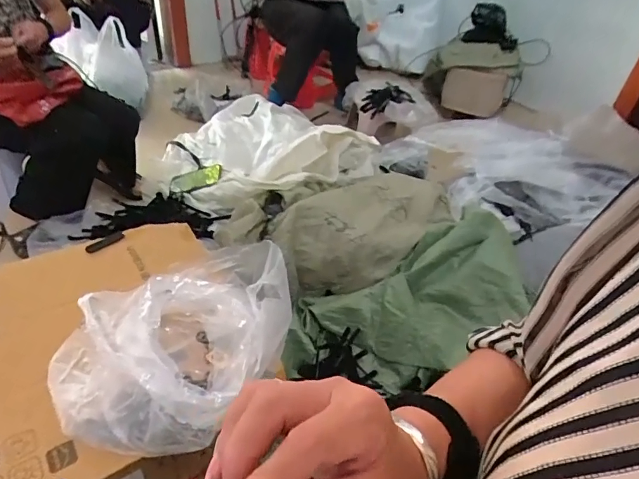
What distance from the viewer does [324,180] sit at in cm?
113.2

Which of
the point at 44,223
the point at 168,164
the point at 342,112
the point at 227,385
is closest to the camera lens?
the point at 227,385

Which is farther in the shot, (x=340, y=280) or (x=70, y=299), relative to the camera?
(x=340, y=280)

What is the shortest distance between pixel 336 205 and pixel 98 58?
3.532 ft

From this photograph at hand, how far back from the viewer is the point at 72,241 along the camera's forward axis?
110.4 centimetres

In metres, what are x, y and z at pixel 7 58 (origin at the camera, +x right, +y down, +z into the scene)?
(-0.691, -0.402, 0.951)

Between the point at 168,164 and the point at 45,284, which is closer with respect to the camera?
the point at 45,284

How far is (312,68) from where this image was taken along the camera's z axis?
2.004 meters

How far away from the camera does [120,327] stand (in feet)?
1.763

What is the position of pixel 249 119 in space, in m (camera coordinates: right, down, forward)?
(-0.230, -0.395, 1.408)

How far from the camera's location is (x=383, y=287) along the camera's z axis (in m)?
0.865

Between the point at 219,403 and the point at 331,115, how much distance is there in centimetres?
174.7

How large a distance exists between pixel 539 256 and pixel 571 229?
14.2 cm

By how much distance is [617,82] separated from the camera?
1918 millimetres

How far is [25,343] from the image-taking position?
21.78 inches

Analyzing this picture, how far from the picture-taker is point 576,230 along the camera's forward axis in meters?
1.178

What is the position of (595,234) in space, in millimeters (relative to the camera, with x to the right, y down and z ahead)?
(160, -3, 249)

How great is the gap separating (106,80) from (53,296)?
3.943 feet

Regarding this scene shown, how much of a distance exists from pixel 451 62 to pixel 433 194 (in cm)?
111.4

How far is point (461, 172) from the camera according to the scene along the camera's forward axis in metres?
1.409

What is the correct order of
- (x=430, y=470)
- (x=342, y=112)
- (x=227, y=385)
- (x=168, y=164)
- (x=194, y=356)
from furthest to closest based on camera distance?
(x=342, y=112) → (x=168, y=164) → (x=194, y=356) → (x=227, y=385) → (x=430, y=470)

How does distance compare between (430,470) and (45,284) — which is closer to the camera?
(430,470)

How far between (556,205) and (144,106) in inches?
57.84
